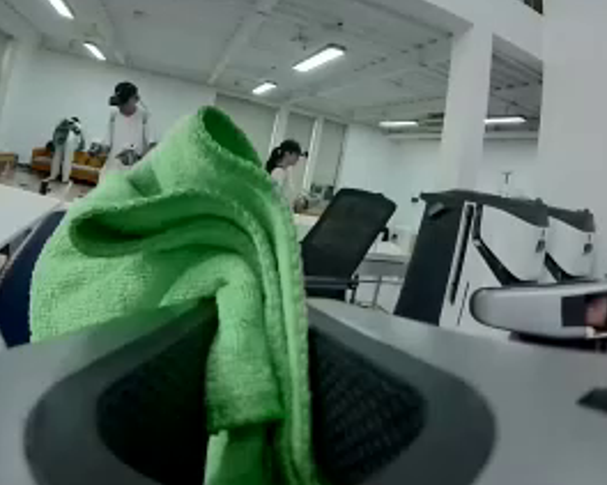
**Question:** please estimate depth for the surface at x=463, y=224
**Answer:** roughly 1979 millimetres

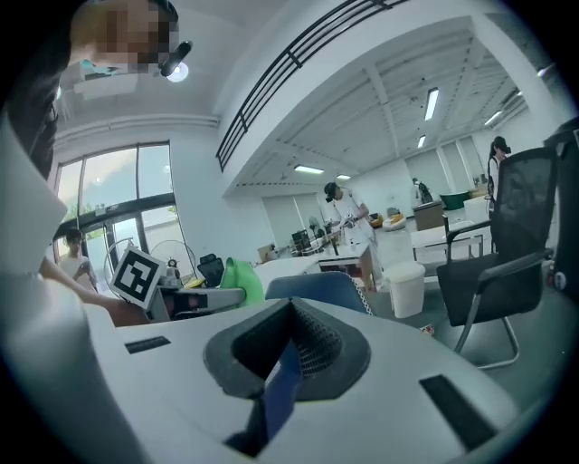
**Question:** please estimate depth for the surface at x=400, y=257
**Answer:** roughly 2280 millimetres

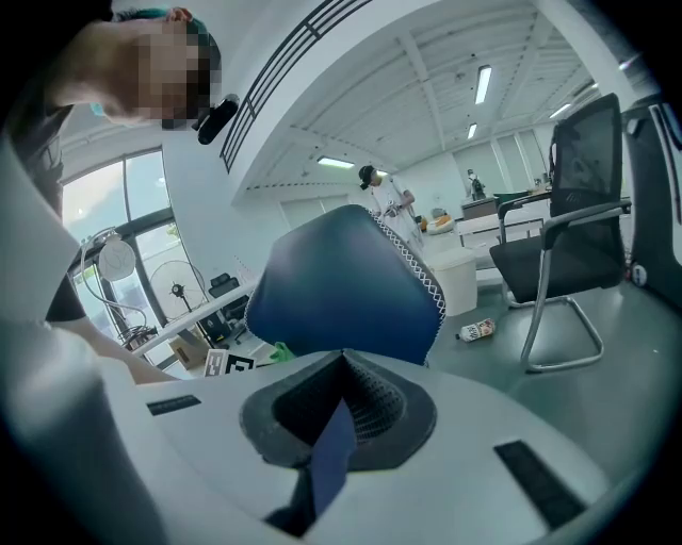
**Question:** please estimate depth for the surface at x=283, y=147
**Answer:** roughly 2324 millimetres

